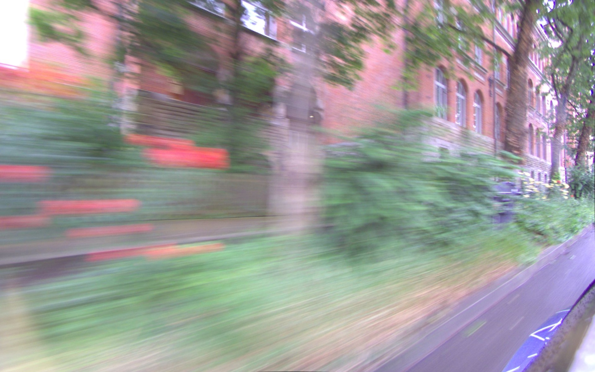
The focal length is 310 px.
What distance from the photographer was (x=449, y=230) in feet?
20.6

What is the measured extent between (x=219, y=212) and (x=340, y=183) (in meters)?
3.69

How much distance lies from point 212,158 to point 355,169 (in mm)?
4844

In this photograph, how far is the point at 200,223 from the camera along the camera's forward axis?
6.59 m

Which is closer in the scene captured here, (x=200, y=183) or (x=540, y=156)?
(x=200, y=183)

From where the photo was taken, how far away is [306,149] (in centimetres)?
349

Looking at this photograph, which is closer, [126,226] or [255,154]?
[126,226]

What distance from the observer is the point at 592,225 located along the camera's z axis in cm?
1063

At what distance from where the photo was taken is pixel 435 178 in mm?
5497

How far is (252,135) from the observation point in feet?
54.0

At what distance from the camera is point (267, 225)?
305 inches

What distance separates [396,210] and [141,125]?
12.1 meters

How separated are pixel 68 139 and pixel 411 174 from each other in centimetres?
550

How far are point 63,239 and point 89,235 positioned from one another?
1.14 ft

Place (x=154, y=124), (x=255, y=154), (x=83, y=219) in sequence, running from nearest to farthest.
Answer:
(x=83, y=219)
(x=154, y=124)
(x=255, y=154)

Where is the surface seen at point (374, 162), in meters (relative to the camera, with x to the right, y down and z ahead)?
(1.24, -0.29, 4.72)

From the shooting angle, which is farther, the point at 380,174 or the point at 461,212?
the point at 461,212

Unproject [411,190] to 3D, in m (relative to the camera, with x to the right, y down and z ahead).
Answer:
(1.64, 0.11, 4.29)

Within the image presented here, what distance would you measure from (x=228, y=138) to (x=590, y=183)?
1952 centimetres

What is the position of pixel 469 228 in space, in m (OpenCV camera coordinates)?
(3.26, 0.82, 5.68)

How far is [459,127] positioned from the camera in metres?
17.7

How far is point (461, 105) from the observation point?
18861 millimetres

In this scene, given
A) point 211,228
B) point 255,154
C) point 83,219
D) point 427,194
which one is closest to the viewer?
point 427,194
